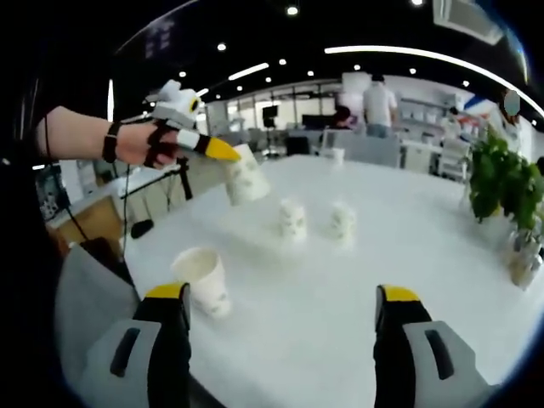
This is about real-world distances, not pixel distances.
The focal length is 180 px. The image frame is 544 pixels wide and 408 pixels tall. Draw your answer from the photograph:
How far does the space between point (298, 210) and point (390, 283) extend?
0.782 feet

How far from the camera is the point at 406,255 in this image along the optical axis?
1.012 ft

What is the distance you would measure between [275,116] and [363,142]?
4.06m

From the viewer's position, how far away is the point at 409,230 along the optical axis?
0.38 metres

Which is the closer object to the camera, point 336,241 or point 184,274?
point 184,274

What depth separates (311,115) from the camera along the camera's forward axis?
491.9 centimetres

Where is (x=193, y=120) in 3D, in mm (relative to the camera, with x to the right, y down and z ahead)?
(-159, -157, 271)

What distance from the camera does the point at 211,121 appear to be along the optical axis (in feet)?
16.44

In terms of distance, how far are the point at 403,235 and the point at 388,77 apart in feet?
16.85

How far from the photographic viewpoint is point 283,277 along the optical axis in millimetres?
307

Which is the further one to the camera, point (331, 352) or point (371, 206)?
point (371, 206)

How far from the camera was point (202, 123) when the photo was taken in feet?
16.17

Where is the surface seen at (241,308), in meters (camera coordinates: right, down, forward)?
(-0.063, 0.160, 0.250)

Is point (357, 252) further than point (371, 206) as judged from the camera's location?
No

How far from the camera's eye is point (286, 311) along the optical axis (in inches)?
9.53

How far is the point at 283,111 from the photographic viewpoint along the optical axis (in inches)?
208.28

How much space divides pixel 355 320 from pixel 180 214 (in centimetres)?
60.7

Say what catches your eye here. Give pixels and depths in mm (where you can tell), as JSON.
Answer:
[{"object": "upright cup", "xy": [204, 280], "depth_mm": 192}, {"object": "potted plant", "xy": [501, 178]}, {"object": "white table", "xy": [408, 246], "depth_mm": 330}]
